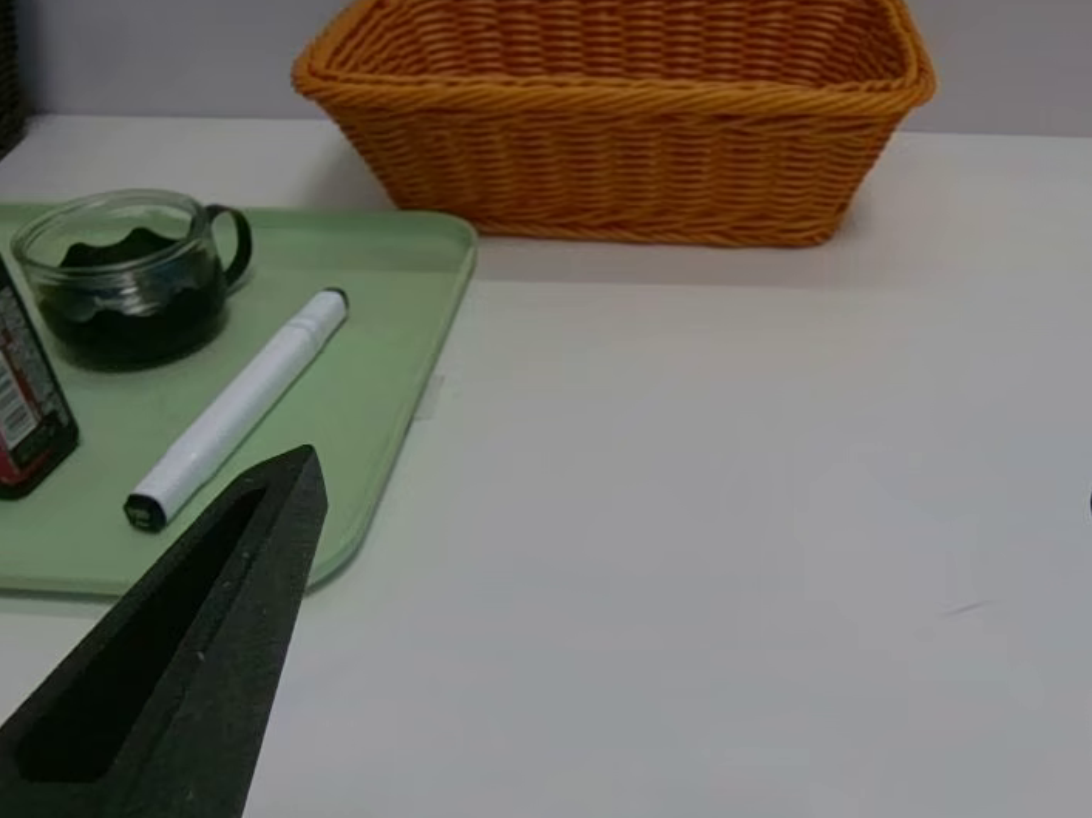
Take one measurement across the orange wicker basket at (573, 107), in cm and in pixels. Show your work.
Actual size: about 25.5 cm
Opposite edges: (321, 105), (906, 111)
Size in the image = sqrt((906 - 321)^2 + (111 - 105)^2) = 585 px
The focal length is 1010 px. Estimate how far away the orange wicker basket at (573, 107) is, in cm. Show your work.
Distance from the camera = focal length * actual size / size in the image = 1010 * 25.5 / 585 = 44.0 cm
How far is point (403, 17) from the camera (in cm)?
55.8
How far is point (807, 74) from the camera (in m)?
0.57
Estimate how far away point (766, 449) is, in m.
0.38
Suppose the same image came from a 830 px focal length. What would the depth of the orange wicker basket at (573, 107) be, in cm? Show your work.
Distance from the camera = focal length * actual size / size in the image = 830 * 25.5 / 585 = 36.2 cm
